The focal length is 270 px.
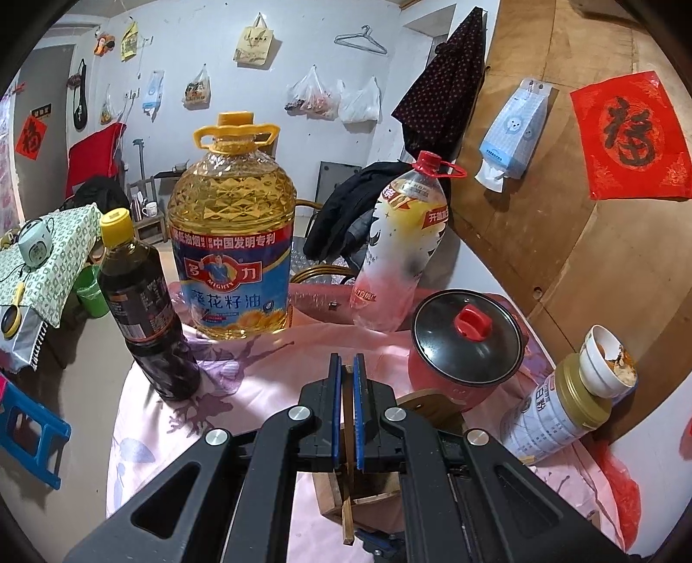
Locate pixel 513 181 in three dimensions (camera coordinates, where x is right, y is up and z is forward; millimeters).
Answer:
(529, 362, 678)

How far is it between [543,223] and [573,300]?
234 millimetres

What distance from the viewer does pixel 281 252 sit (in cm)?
31.4

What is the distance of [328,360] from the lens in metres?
0.41

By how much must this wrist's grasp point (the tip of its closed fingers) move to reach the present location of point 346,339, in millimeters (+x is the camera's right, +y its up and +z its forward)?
(-2, -40, 309)

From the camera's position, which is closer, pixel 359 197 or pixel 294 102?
pixel 359 197

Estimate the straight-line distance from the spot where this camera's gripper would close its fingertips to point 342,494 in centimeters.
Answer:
12.5

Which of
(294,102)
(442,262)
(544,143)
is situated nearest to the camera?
(544,143)

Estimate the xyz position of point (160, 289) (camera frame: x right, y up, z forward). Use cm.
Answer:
(-18.8, 0.5, 21.9)

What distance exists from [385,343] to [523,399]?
0.28 m

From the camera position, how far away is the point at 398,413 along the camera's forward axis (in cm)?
8.5

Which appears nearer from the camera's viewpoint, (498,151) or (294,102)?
(498,151)

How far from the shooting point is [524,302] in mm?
662

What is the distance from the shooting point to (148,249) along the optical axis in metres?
0.20

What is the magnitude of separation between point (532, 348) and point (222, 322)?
647 mm

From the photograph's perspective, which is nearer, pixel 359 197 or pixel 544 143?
pixel 544 143

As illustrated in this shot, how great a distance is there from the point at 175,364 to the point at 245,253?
0.17 metres

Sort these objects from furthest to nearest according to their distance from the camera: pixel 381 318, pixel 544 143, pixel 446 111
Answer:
pixel 446 111
pixel 544 143
pixel 381 318

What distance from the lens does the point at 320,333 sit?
1.414 feet

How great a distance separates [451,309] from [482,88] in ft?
3.23

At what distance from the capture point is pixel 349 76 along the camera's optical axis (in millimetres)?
1597

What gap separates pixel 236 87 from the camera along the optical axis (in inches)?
58.33

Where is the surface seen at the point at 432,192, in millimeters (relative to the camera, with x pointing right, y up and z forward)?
(111, 135, 322)

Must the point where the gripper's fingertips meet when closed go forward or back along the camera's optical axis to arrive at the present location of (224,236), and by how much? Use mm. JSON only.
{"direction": "forward", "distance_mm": 127}

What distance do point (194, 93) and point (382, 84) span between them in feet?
4.98

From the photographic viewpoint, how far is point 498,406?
0.40m

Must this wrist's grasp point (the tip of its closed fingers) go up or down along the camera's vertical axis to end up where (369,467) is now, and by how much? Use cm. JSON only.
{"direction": "down", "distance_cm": 1.9}
